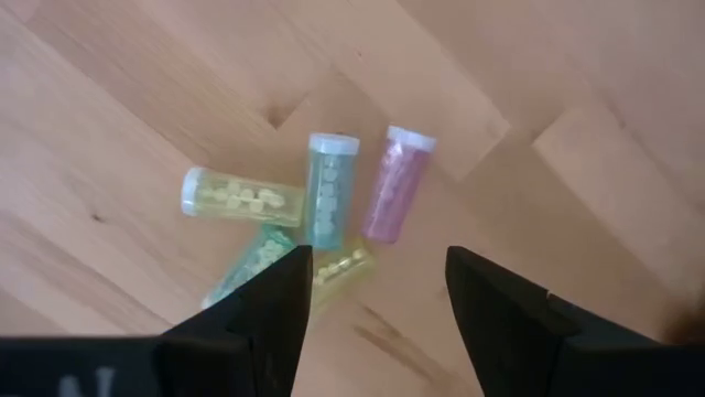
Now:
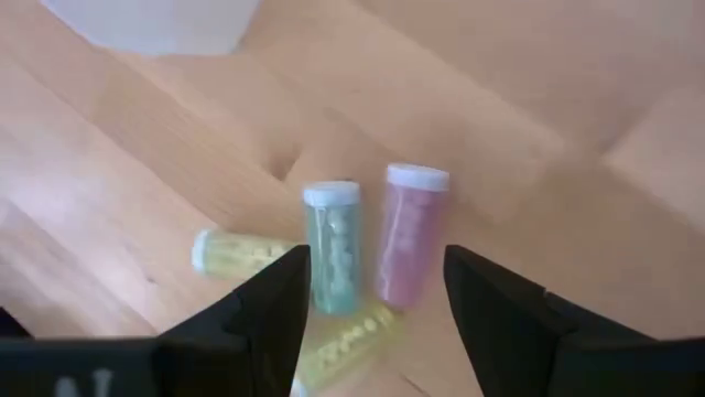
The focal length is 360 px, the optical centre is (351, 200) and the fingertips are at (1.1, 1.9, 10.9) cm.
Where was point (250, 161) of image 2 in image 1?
[246, 106]
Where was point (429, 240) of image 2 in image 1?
[409, 193]
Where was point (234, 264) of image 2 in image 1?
[219, 203]
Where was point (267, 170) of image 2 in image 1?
[262, 116]
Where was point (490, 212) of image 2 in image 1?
[454, 172]
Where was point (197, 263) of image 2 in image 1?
[185, 199]
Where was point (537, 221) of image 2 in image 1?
[485, 183]
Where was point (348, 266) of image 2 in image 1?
[334, 209]
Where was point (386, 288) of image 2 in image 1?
[371, 228]
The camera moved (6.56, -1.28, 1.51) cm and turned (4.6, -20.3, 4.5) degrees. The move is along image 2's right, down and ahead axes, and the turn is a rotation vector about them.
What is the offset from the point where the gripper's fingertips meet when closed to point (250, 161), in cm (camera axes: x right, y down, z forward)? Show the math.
In image 1: (246, 106)
Lens distortion: small
With the camera's turn undone = (246, 106) rotated by (-4.6, 20.3, -4.5) degrees = (371, 143)
Parallax in x = 371 - 250 = 121 px
Pixels from centre = 371 - 351 = 20 px
Depth = (focal length * move right - pixels from centre * move ahead) / parallax = (360 * 6.56 - 20 * 1.51) / 121 = (2361.6 - 30.2) / 121 = 2331.4 / 121 = 19.3 cm
Right of the camera = (x - centre x) * depth / focal length = (250 - 351) * 19.3 / 360 = -5.4 cm
Down from the camera = (y - centre y) * depth / focal length = (161 - 200) * 19.3 / 360 = -2.1 cm
Offset = (right, down, depth) - fingertips = (-5.4, -2.1, 19.3) - (1.1, 1.9, 10.9) = (-6.5, -4.0, 8.4) cm
Would the fingertips close on that exact spot? no
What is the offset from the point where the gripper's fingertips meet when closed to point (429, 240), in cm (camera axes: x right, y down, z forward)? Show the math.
In image 1: (409, 193)
Lens distortion: small
With the camera's turn undone = (409, 193) rotated by (-4.6, 20.3, -4.5) degrees = (555, 213)
Parallax in x = 555 - 429 = 126 px
Pixels from centre = 555 - 351 = 204 px
Depth = (focal length * move right - pixels from centre * move ahead) / parallax = (360 * 6.56 - 204 * 1.51) / 126 = (2361.6 - 308.04) / 126 = 2053.56 / 126 = 16.3 cm
Right of the camera = (x - centre x) * depth / focal length = (429 - 351) * 16.3 / 360 = 3.5 cm
Down from the camera = (y - centre y) * depth / focal length = (240 - 200) * 16.3 / 360 = 1.8 cm
Offset = (right, down, depth) - fingertips = (3.5, 1.8, 16.3) - (1.1, 1.9, 10.9) = (2.4, -0.1, 5.4) cm
Would the fingertips close on that exact spot? no
